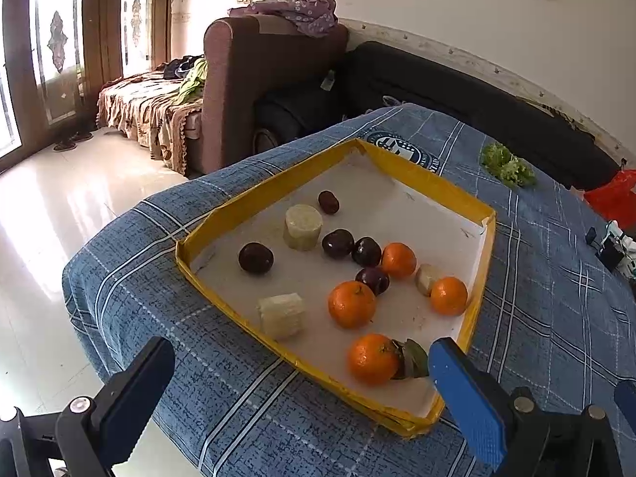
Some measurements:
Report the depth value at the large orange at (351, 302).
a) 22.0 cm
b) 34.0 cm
a
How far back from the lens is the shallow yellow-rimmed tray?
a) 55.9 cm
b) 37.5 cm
b
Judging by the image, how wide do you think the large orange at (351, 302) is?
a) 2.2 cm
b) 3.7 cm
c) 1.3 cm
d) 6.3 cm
b
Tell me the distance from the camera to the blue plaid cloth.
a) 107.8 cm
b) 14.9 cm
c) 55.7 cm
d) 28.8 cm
b
